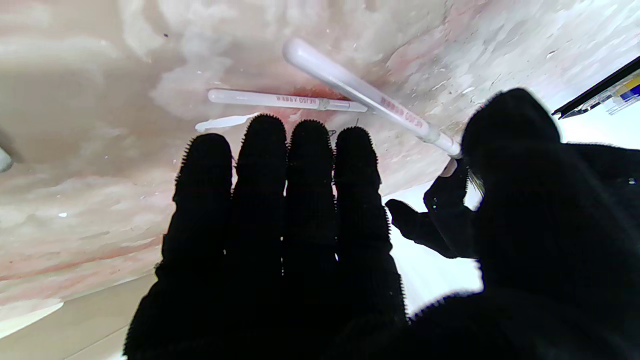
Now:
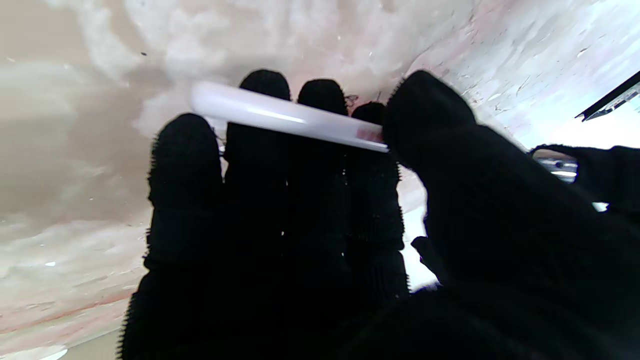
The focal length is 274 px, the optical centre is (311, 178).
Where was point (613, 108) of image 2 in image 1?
[589, 108]
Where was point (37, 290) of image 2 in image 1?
[47, 239]
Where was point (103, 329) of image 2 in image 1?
[98, 285]
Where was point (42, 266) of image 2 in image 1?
[55, 216]
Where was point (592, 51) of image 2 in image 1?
[560, 53]
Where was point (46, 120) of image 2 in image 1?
[80, 85]
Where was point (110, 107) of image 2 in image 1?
[133, 78]
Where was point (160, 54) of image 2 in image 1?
[179, 36]
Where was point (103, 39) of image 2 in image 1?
[135, 22]
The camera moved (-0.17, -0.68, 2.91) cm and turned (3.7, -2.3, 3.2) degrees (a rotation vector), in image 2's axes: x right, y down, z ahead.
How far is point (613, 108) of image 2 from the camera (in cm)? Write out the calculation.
Same point in image 1: (589, 108)
Lens distortion: too large to triangulate
Estimated depth ≈ 76.9 cm
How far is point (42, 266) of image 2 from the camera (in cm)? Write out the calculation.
Same point in image 1: (55, 216)
Lens distortion: small
Corrected for the turn = (55, 216) rotated by (-3.7, 2.3, -3.2) degrees = (75, 246)
Shift in x = 75 - 42 = 33 px
Pixels from centre = 75 - 311 = -236 px
Depth = (focal length × move right - pixels from centre × move ahead) / shift = (274 × (-0.17) - (-236) × 2.91) / 33 = (-46.58 - (-686.76)) / 33 = 640.18 / 33 = 19.4 cm
